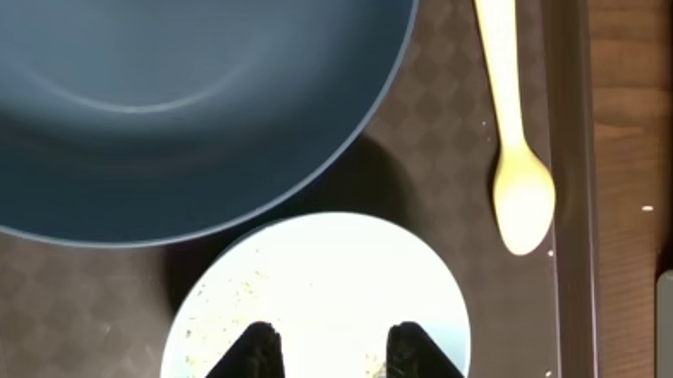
TCP to the brown tray at (33, 375) along tool axis (millimeters): 91
gripper-frame in-plane fingertip move to the brown tray at (33, 375) (millimeters): 119 left, 108 down
Euclidean distance to the spoon at (524, 195) from fingertips (millimeters): 201
